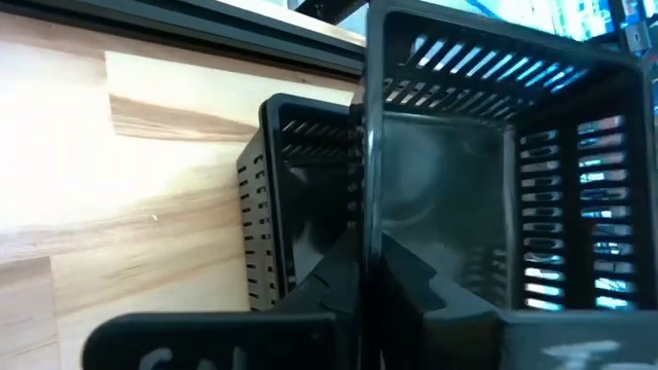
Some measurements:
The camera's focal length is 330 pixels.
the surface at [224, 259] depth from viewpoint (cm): 16.4
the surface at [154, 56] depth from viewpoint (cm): 15.9
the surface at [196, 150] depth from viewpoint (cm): 16.4
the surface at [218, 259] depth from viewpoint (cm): 16.2
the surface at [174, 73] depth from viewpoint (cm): 16.3
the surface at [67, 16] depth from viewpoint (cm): 13.5
